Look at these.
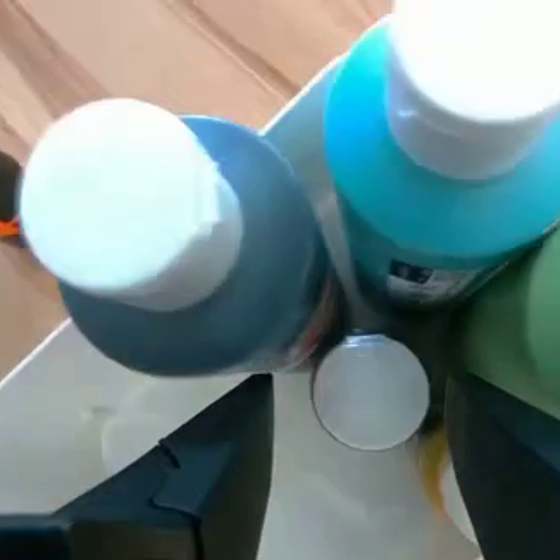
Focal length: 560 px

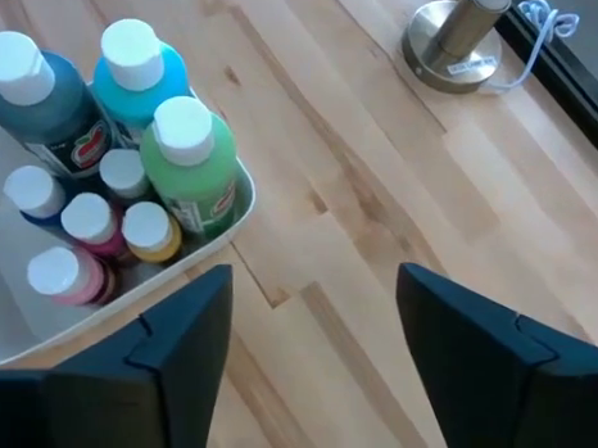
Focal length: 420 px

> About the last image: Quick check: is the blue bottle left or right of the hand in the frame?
left
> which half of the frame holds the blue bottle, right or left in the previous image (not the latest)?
right
